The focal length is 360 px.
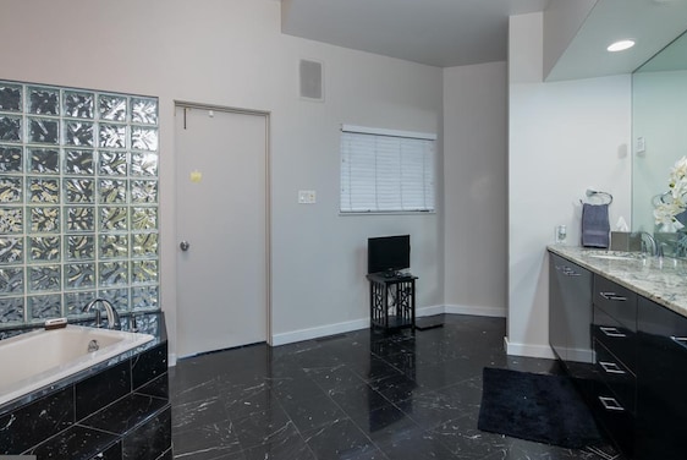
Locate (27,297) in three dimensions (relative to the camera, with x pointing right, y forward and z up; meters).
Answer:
(-2.12, 2.43, -0.45)

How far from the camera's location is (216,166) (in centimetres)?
307

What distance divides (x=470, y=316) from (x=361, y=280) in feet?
4.48

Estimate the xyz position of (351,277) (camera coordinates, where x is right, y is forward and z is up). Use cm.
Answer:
(8, 365, -47)

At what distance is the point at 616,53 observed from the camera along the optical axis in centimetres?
235

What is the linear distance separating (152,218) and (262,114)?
128 centimetres

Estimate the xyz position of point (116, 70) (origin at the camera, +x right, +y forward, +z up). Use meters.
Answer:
(-1.64, 2.58, 1.15)

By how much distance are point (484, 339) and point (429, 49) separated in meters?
2.86

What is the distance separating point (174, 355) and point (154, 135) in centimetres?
173

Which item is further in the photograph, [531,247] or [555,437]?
[531,247]

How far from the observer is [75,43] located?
8.06 ft

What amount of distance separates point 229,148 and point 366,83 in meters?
1.54

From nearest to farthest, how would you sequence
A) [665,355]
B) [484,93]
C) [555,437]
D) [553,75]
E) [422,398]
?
[665,355]
[555,437]
[422,398]
[553,75]
[484,93]

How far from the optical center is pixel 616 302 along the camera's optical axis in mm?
1687

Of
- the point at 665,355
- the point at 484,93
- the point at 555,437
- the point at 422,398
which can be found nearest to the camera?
the point at 665,355

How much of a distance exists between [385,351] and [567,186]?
200 centimetres

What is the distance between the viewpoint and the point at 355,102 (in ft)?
11.8

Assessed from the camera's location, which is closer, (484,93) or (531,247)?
(531,247)

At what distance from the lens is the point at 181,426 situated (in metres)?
2.04

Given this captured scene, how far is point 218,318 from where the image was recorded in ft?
10.3

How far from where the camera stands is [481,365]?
9.28ft

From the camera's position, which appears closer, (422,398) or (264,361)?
(422,398)

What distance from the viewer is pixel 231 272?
125 inches
